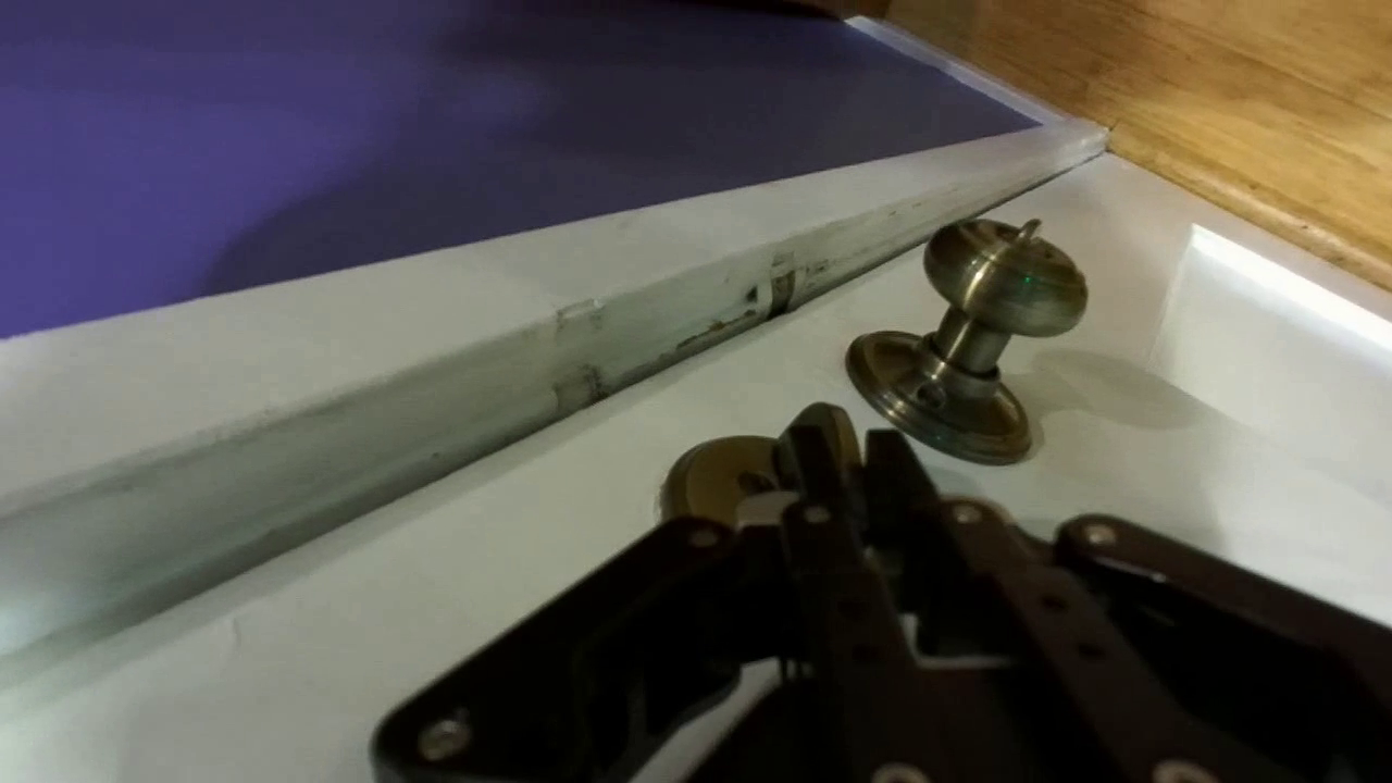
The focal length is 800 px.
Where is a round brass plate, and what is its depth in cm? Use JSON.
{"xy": [973, 431], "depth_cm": 25.3}
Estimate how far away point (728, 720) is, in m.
0.137
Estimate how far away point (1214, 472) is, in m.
0.310
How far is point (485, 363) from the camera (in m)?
0.176
